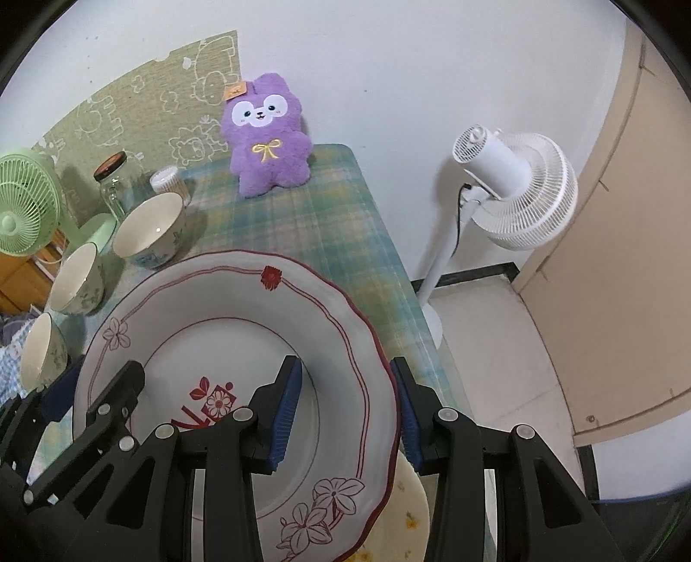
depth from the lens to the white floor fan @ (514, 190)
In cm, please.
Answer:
About 42.7 centimeters
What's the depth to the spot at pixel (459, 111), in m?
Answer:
About 0.462 meters
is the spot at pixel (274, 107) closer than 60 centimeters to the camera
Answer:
Yep
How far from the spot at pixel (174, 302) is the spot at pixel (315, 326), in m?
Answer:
About 0.086 meters
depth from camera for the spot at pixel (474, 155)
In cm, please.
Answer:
About 39.2 centimeters
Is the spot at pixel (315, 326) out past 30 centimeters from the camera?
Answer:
Nope
